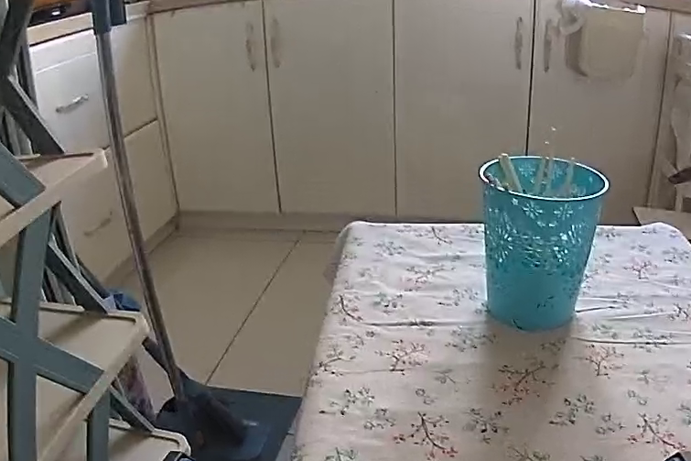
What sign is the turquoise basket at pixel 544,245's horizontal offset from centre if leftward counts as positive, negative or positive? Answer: negative
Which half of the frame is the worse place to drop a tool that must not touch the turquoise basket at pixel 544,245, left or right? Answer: right
